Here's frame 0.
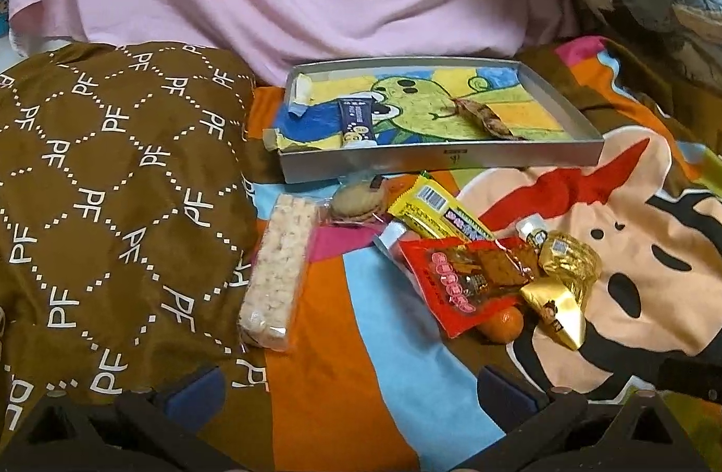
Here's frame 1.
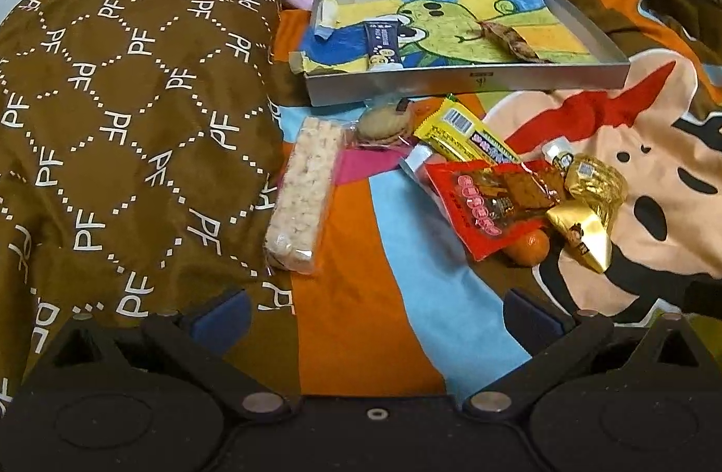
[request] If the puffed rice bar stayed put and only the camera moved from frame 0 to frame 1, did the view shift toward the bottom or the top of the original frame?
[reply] the bottom
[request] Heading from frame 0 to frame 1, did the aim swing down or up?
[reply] down
